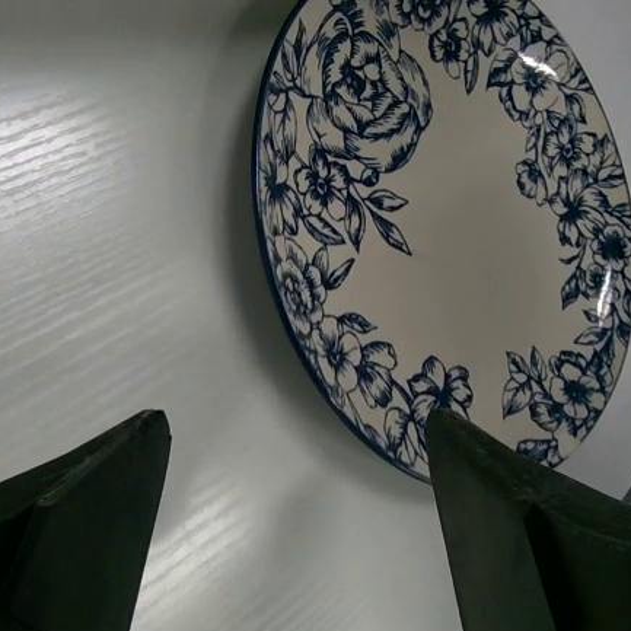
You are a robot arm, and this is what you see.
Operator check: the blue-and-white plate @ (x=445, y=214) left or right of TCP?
right
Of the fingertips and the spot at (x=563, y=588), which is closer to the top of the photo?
the fingertips
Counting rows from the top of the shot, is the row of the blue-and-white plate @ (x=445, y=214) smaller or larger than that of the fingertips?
smaller
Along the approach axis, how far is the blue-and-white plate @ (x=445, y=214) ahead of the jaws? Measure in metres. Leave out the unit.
0.113
